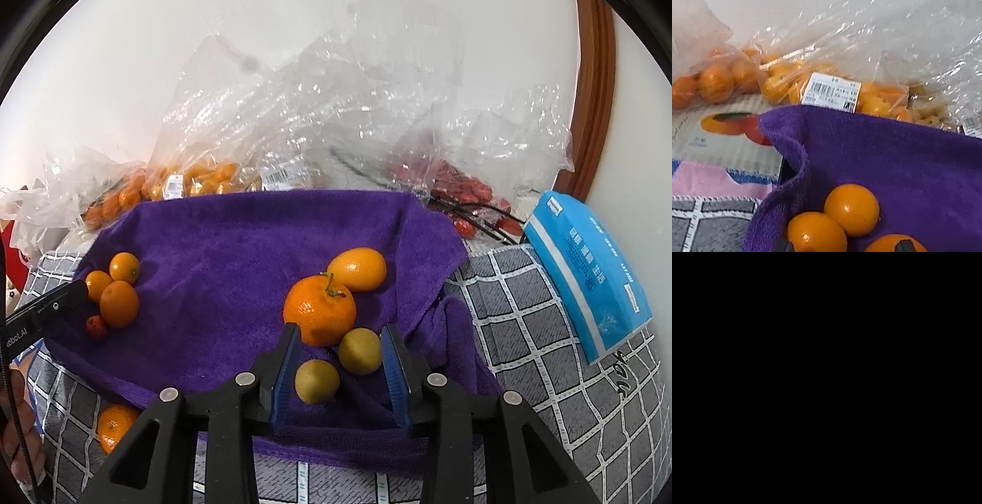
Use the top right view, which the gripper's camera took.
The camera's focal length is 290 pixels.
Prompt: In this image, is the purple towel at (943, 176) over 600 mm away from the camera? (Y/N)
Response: N

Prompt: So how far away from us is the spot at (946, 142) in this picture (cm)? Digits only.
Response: 25.4

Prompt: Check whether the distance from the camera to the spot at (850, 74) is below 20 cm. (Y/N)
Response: N

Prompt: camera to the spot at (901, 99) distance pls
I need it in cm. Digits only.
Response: 30.9

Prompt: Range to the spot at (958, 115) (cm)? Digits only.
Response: 29.1

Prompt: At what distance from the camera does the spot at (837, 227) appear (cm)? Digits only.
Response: 15.1

